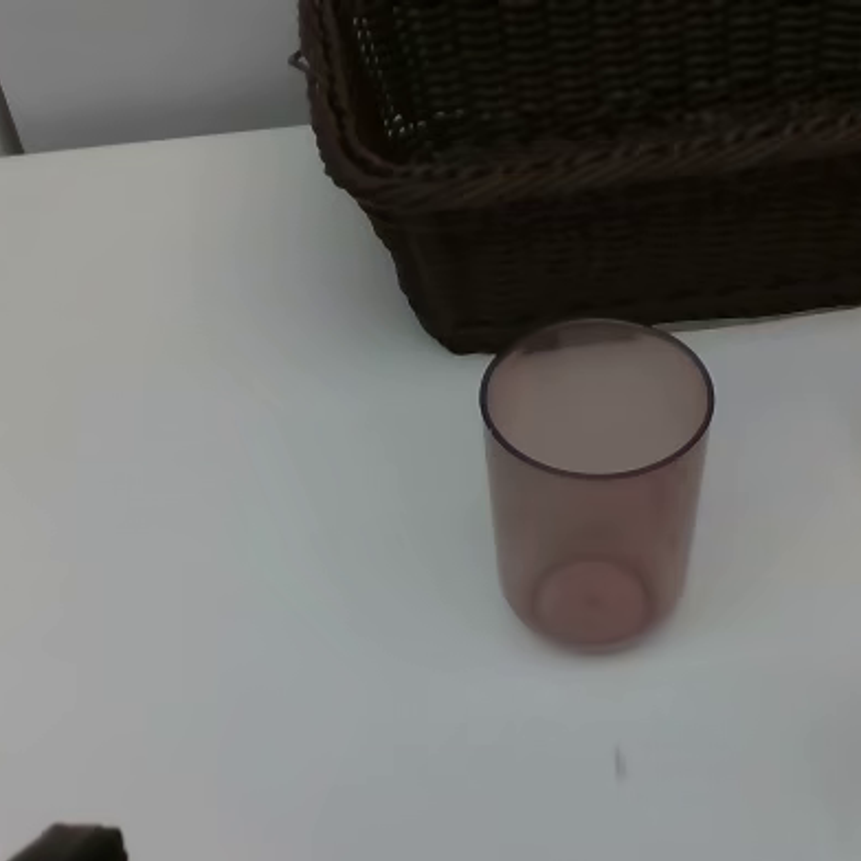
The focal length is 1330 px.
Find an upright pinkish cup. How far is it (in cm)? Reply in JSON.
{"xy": [598, 495], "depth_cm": 38.1}
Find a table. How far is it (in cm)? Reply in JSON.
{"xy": [128, 552], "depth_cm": 49.4}
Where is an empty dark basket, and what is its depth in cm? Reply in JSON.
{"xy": [719, 220], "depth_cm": 50.5}
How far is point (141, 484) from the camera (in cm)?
51.6
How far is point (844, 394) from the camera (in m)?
0.534
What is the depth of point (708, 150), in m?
0.467
